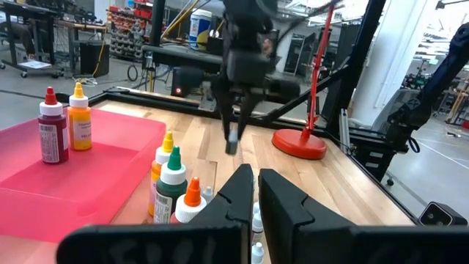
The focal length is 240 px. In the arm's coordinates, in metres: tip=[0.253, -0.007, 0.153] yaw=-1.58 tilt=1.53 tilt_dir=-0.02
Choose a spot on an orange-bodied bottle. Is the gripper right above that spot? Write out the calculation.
Orange-bodied bottle: pixel (165, 149)
Where the gripper would land: below the image
Offset right in the image ≈ -0.083 m
Offset up in the image ≈ 0.166 m
Image right, in the arm's axes = (cos(yaw), sin(yaw)) = (cos(-1.58), sin(-1.58)) = (-0.009, -1.000)
Image up, in the arm's axes = (-sin(yaw), cos(yaw)) = (1.000, -0.009)
Move = offset right × image right + offset up × image up = -0.083 × (-0.009, -1.000) + 0.166 × (1.000, -0.009) = (0.167, 0.082) m
Target = tip + move = (0.253, -0.007) + (0.167, 0.082) = (0.420, 0.075) m
Distance to move = √(0.167² + 0.082²) = 0.186 m
Lined up (within 0.02 m)? 0.186 ≥ 0.02, so no
